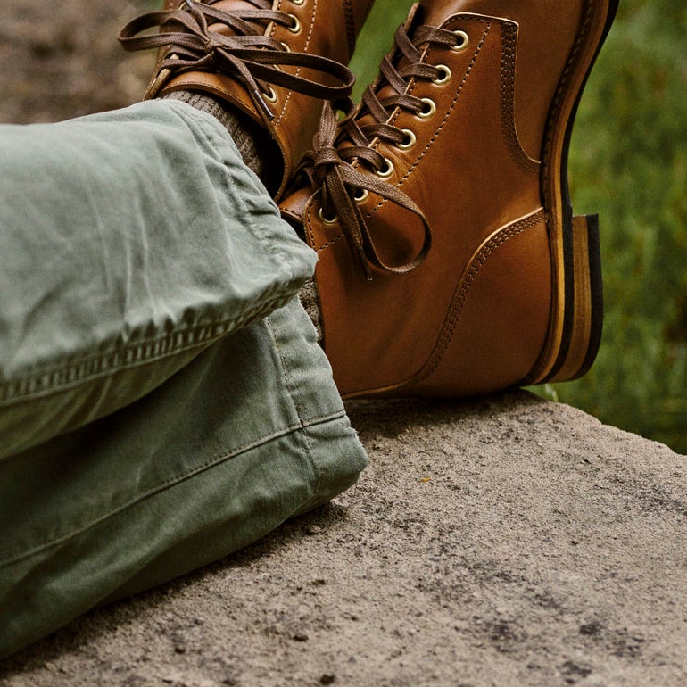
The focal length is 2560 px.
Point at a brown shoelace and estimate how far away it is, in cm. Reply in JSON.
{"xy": [376, 132], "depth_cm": 115.7}
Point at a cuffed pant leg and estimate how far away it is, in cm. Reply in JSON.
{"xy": [24, 546], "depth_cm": 94.6}
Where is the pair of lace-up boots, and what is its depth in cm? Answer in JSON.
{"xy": [454, 68], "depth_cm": 117.6}
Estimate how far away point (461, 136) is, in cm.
115.8
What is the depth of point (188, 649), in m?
0.976
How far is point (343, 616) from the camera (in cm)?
99.1
